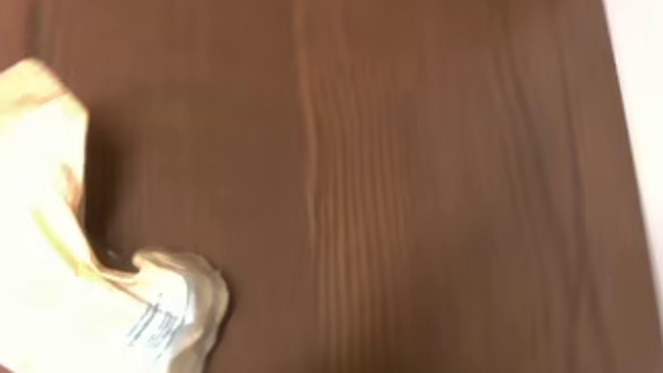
What's the distance between the spot at x=181, y=7 and the spot at x=386, y=39, in centimetres? 17.3 cm.
What's the z-distance of the spot at x=386, y=39 from the camera, in centimetres? 56.5 cm.
Say which is more distant from the camera: the spot at x=610, y=335 or the spot at x=181, y=7. The spot at x=610, y=335.
